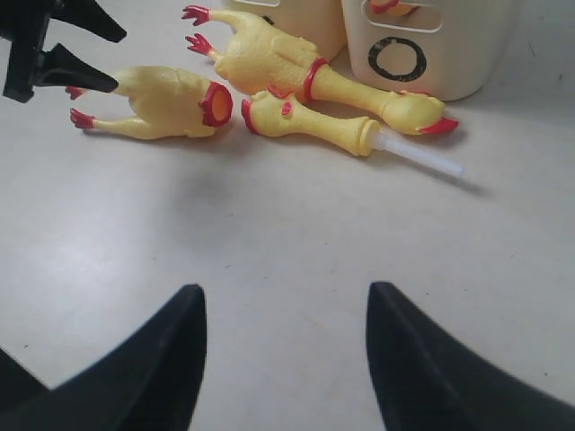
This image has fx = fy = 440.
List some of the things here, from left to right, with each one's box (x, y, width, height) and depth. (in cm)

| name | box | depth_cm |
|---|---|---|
| yellow rubber chicken | [70, 66, 163, 74] | 49.2 |
| yellow rubber chicken | [182, 5, 276, 130] | 49.6 |
| white plastic bin | [222, 0, 125, 61] | 52.4 |
| yellow rubber chicken | [242, 88, 222, 90] | 49.2 |
| white plastic bin | [341, 0, 181, 101] | 43.8 |

